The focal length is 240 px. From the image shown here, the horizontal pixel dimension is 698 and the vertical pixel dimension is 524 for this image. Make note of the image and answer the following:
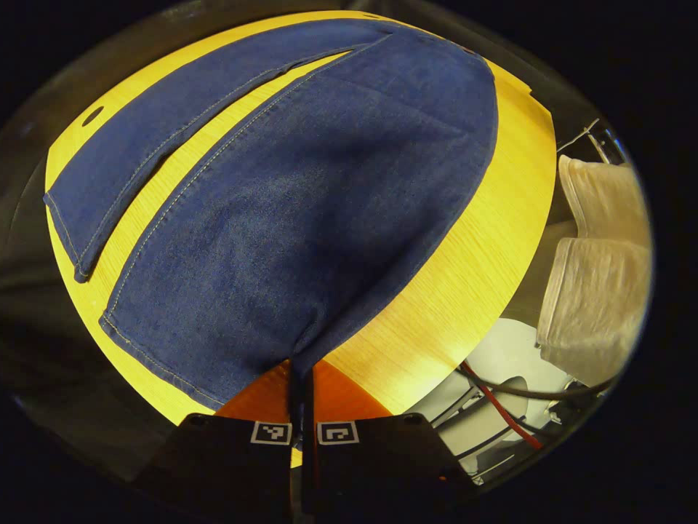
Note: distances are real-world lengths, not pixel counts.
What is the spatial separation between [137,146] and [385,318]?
0.920ft

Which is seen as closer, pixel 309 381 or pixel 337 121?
pixel 309 381

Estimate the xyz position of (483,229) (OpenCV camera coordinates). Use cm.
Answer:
(10.7, -2.8, 16.0)

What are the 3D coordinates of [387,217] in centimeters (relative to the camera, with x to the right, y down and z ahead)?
(2.6, -3.2, 14.7)

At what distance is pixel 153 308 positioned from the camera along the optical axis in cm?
12.5

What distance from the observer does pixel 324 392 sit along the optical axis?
96 millimetres

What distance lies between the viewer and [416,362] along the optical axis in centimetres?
14.7

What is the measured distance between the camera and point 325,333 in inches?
5.35

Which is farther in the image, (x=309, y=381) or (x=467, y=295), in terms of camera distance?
(x=467, y=295)

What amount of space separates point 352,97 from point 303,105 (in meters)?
0.044

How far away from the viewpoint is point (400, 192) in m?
0.149

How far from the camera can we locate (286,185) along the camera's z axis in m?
0.142

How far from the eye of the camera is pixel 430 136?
0.158 m

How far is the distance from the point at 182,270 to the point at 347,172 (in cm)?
13.8

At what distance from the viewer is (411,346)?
147mm

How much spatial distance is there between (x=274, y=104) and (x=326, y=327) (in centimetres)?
20.4

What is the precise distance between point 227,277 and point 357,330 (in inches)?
3.57

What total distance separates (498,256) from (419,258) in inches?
3.14

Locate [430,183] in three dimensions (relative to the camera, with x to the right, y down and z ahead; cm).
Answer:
(6.1, -6.3, 15.2)

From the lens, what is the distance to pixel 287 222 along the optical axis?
14.1 centimetres

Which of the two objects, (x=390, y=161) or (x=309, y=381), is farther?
(x=390, y=161)
